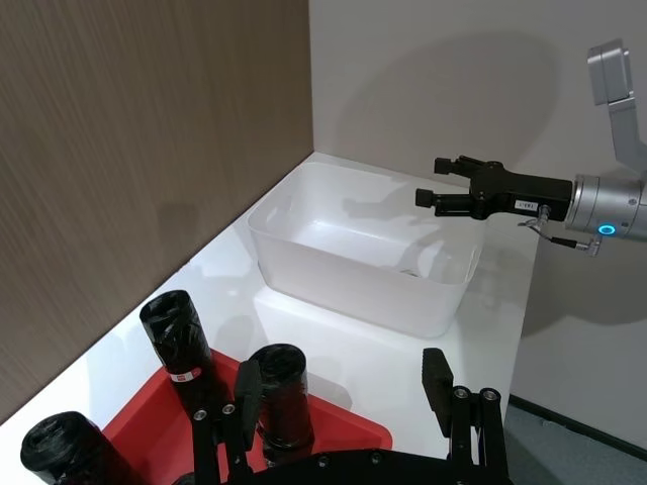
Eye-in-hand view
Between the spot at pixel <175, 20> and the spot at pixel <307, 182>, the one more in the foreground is the spot at pixel <175, 20>.
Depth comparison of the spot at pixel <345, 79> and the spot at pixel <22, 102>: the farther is the spot at pixel <345, 79>.
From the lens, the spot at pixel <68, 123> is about 41.5 centimeters away.
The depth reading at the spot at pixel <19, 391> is 45.4 centimeters.
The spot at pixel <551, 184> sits 40.3 centimeters from the camera.
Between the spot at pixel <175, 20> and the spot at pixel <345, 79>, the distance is 37.5 centimeters.
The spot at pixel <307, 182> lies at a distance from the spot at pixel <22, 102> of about 39.0 centimeters.
